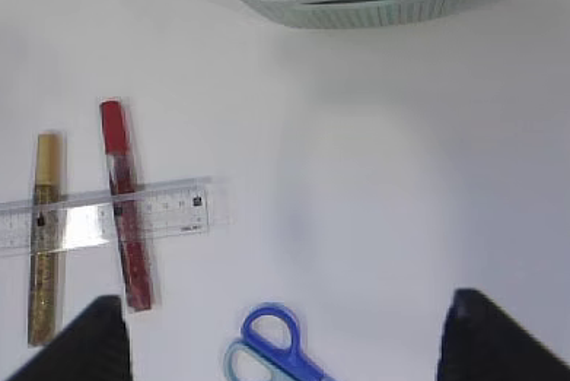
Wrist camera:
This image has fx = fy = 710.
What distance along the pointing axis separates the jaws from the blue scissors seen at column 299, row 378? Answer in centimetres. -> 22.0 cm
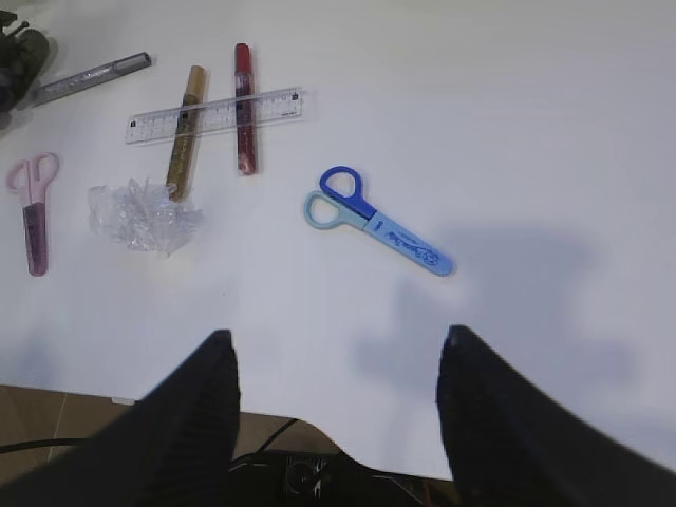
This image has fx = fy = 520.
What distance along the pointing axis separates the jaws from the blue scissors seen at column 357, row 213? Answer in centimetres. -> 25.4 cm
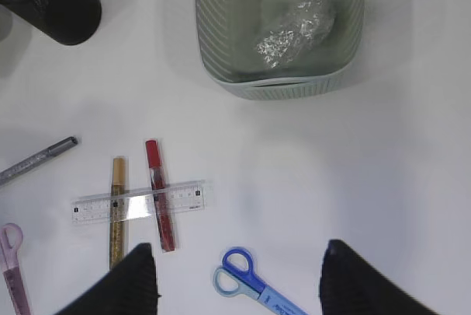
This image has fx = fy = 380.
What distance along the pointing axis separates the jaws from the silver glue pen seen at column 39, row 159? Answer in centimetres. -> 34.8 cm
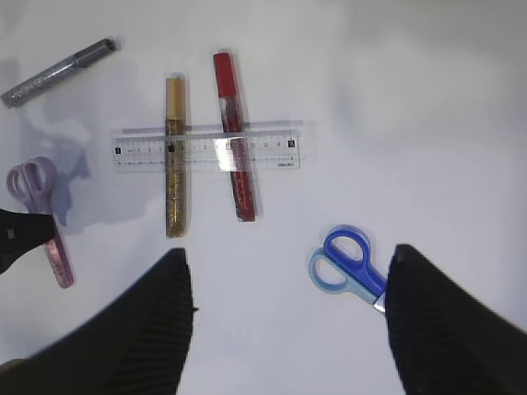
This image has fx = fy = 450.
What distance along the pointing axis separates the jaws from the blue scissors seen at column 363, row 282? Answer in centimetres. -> 16.3 cm
